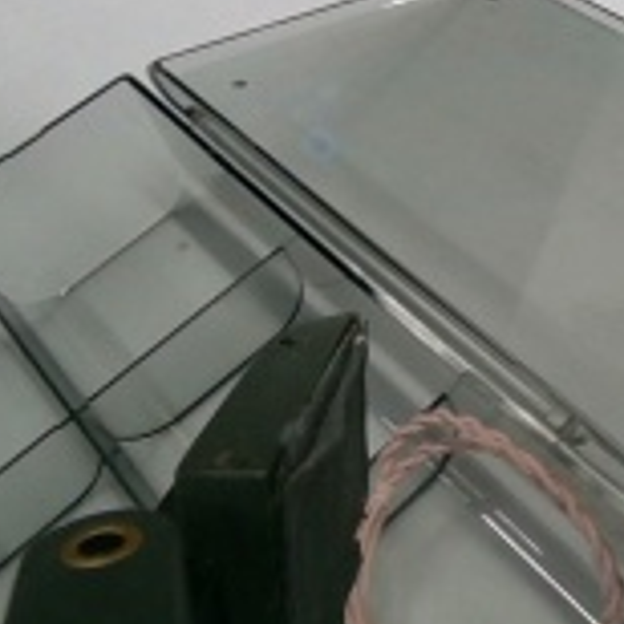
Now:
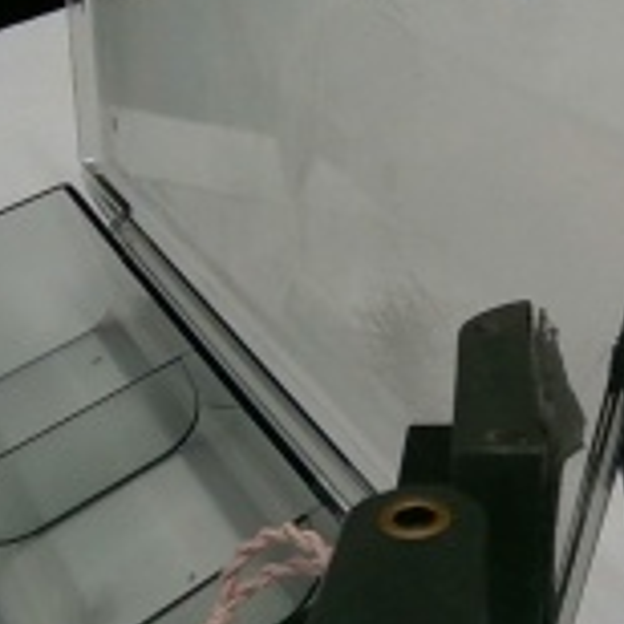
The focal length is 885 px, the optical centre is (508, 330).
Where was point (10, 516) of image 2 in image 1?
[150, 412]
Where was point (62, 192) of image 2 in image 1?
[124, 83]
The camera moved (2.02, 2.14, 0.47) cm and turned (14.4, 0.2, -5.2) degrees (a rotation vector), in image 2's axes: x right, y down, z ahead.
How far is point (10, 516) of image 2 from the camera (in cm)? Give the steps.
Same point in image 1: (150, 412)
Lens distortion: small
Without the rotation = (150, 412) rotated by (-14.4, -0.2, 5.2) degrees = (111, 611)
Shift in x = 111 - 10 = 101 px
Pixels from centre = 111 - 508 = -397 px
Depth = (focal length · move right - pixels from centre · move ahead) / shift = (885 · 2.02 - (-397) · 0.47) / 101 = (1787.7 - (-186.59)) / 101 = 1974.29 / 101 = 19.5 cm
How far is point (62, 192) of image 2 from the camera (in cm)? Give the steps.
Same point in image 1: (124, 83)
Lens distortion: small
Without the rotation = (124, 83) rotated by (-14.4, -0.2, 5.2) degrees = (149, 279)
Shift in x = 149 - 62 = 87 px
Pixels from centre = 149 - 508 = -359 px
Depth = (focal length · move right - pixels from centre · move ahead) / shift = (885 · 2.02 - (-359) · 0.47) / 87 = (1787.7 - (-168.73)) / 87 = 1956.43 / 87 = 22.5 cm
